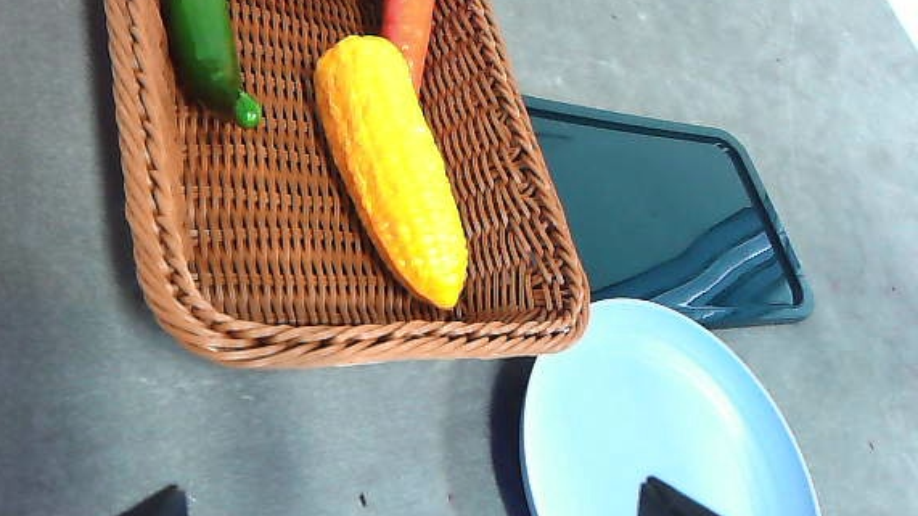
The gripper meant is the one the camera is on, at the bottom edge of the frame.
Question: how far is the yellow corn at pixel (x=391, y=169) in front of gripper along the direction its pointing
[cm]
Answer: Approximately 22.8 centimeters.

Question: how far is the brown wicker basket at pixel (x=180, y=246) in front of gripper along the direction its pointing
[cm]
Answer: Approximately 13.4 centimeters.

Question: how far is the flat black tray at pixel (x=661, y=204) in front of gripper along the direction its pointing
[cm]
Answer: Approximately 39.9 centimeters.

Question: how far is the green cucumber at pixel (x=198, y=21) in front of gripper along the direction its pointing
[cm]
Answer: Approximately 25.0 centimeters.

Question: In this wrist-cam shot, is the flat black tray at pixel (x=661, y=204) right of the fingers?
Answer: Yes.

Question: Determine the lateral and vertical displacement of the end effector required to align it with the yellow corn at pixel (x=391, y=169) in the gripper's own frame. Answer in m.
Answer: 0.012 meters left; 0.022 meters up.

